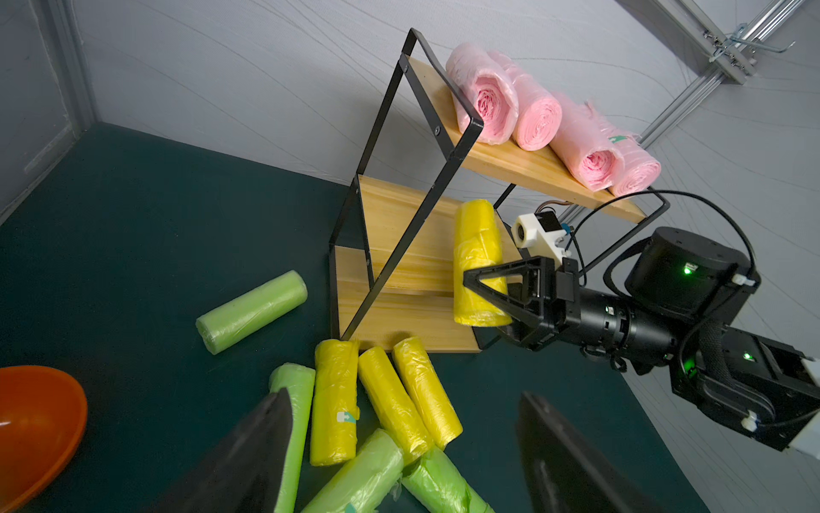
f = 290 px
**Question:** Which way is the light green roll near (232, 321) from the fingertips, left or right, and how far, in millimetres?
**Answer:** Maybe 220 millimetres left.

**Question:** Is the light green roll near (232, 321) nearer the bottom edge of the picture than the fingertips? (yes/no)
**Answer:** No.

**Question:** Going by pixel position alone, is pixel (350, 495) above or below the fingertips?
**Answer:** In the picture, pixel (350, 495) is below the fingertips.

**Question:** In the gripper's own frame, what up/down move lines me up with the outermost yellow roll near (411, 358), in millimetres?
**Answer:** It's 241 millimetres down in the gripper's frame.

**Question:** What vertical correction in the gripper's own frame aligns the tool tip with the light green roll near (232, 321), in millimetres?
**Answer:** The gripper should go 153 millimetres down.

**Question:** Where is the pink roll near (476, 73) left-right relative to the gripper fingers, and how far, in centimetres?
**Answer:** 5.5 centimetres right, more or less.

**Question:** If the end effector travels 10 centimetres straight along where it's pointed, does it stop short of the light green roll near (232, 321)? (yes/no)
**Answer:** Yes.

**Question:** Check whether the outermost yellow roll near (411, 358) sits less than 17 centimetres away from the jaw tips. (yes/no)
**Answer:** No.

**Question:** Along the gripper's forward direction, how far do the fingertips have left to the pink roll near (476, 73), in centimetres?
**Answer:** Around 19.5 centimetres to go.

